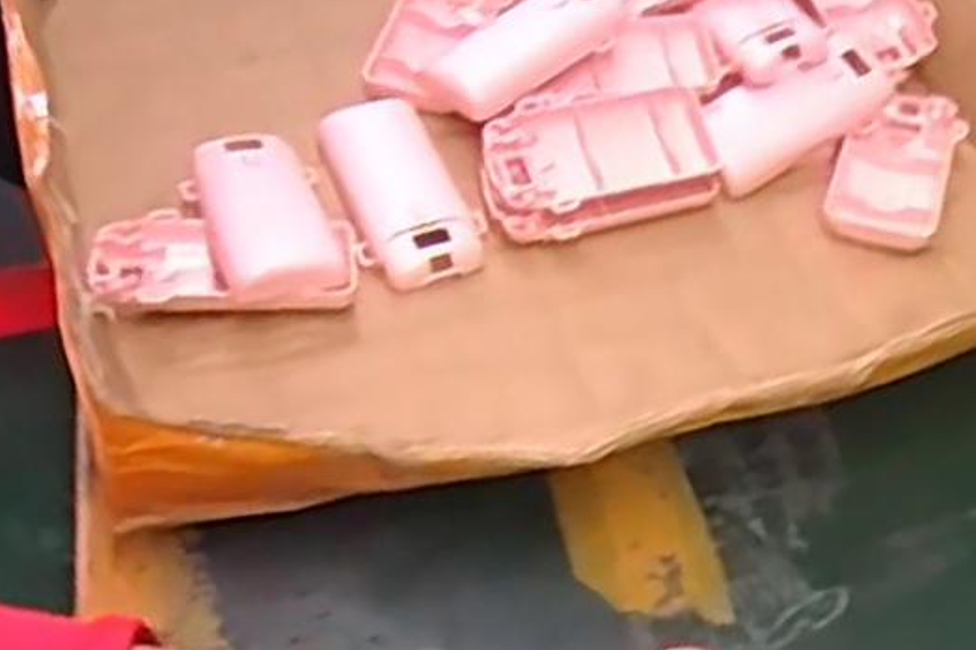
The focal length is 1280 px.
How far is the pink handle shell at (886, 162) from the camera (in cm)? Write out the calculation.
Endpoints: (919, 93), (871, 246)
Actual size ≈ 7.0 cm
Size in the image = √((919 − 871)² + (246 − 93)²) = 160 px
Distance from the camera = focal length × actual size / size in the image = 1280 × 7.0 / 160 = 56.0 cm
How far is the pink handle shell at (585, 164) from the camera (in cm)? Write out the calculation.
Endpoints: (481, 186), (715, 151)
Actual size ≈ 9.8 cm
Size in the image = √((715 − 481)² + (186 − 151)²) = 237 px
Distance from the camera = focal length × actual size / size in the image = 1280 × 9.8 / 237 = 52.9 cm
